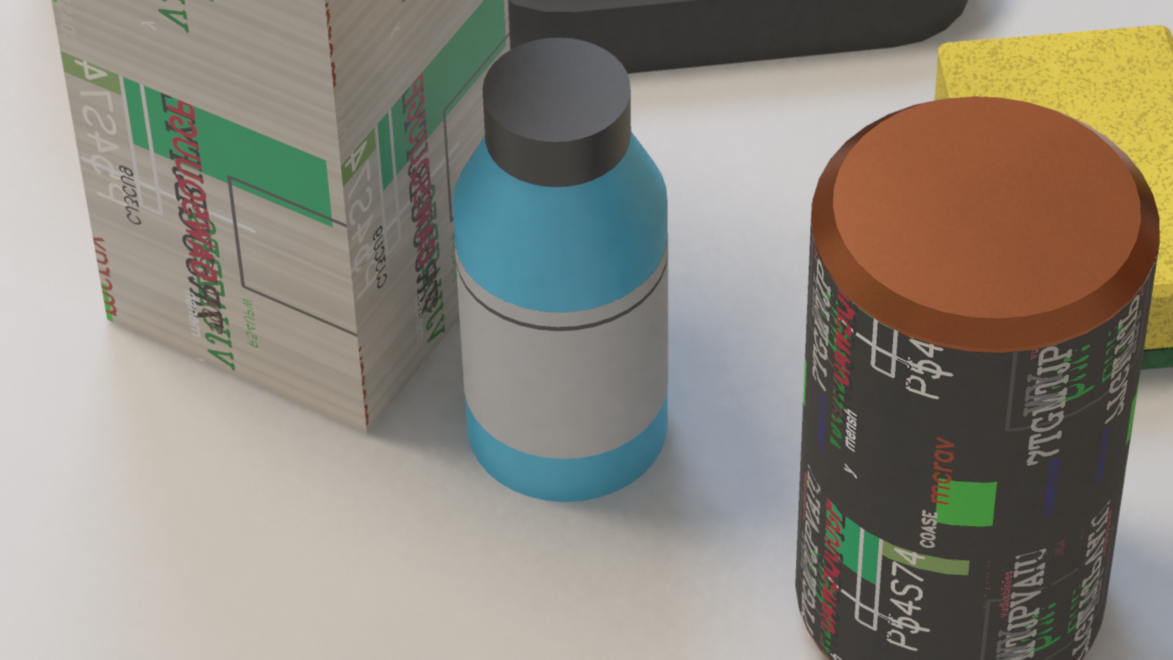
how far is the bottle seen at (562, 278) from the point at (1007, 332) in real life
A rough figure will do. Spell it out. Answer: eleven centimetres
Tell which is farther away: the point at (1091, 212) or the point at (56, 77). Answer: the point at (56, 77)
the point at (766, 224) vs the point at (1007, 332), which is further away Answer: the point at (766, 224)
